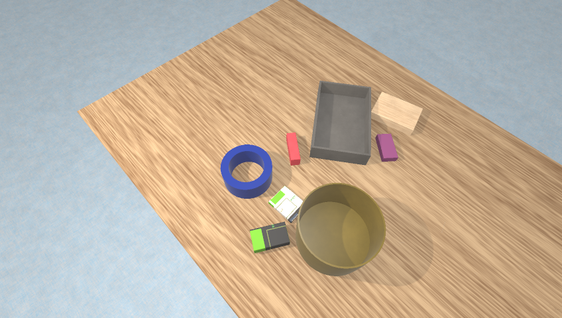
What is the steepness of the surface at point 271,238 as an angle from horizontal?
0°
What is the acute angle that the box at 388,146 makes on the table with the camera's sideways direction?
86°
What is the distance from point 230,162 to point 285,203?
14.9 cm
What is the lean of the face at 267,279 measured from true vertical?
90°
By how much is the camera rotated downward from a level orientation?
60°
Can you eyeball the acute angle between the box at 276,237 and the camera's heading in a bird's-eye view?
74°
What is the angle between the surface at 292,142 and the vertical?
89°
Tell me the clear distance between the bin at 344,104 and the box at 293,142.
2.6 cm
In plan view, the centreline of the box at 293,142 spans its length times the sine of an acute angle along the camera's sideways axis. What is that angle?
9°
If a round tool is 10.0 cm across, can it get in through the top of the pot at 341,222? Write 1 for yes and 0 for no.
1
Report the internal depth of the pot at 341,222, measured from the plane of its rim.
8.5 cm
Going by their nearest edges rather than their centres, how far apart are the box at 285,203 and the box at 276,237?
1.1 cm
